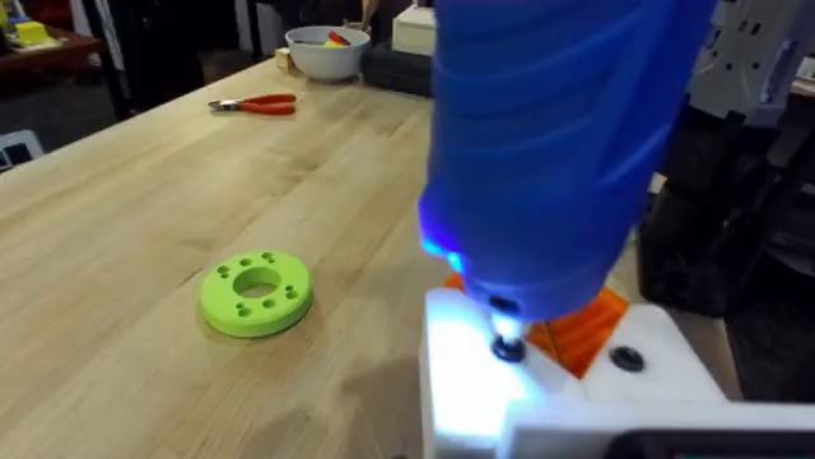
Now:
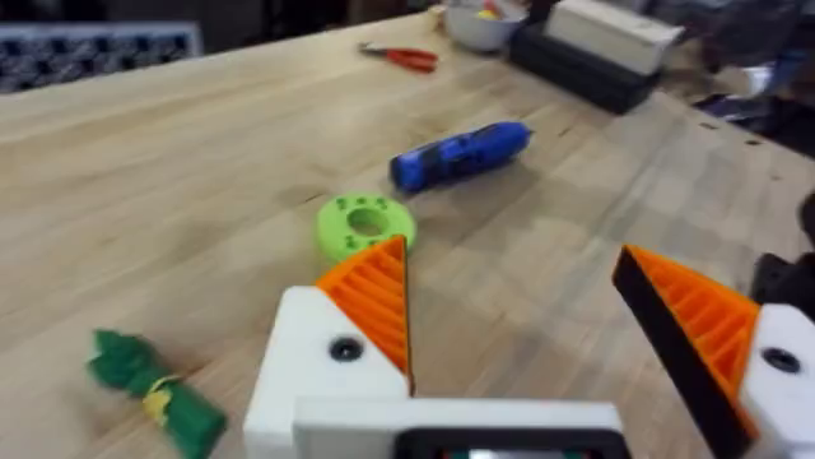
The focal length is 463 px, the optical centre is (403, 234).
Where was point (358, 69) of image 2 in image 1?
[215, 129]
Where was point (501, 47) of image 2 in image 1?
[355, 72]
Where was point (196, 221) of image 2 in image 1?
[56, 344]
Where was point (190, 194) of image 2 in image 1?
[43, 316]
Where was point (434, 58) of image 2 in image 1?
[292, 98]
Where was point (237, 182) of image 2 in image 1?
[99, 285]
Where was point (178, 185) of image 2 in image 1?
[27, 310]
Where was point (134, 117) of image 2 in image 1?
out of view
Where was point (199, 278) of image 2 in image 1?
[72, 409]
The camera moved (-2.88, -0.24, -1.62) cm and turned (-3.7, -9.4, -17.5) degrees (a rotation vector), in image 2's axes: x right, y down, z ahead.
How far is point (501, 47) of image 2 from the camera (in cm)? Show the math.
In image 1: (355, 72)
Lens distortion: small
Corrected for the turn = (355, 72) rotated by (3.7, 9.4, 17.5) degrees = (487, 42)
Disparity in x = 487 − 501 = -14 px
Pixels from centre = 487 − 403 = 84 px
Depth = (focal length × move right − pixels from centre × move ahead) / disparity = (463 × (-2.88) − 84 × (-1.62)) / (-14) = (-1333.44 − (-136.08)) / (-14) = -1197.36 / (-14) = 85.5 cm
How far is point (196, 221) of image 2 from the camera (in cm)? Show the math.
In image 1: (56, 344)
Lens distortion: small
Corrected for the turn = (56, 344) rotated by (3.7, 9.4, 17.5) degrees = (153, 217)
Disparity in x = 153 − 196 = -43 px
Pixels from centre = 153 − 403 = -250 px
Depth = (focal length × move right − pixels from centre × move ahead) / disparity = (463 × (-2.88) − (-250) × (-1.62)) / (-43) = (-1333.44 − 405) / (-43) = -1738.44 / (-43) = 40.4 cm
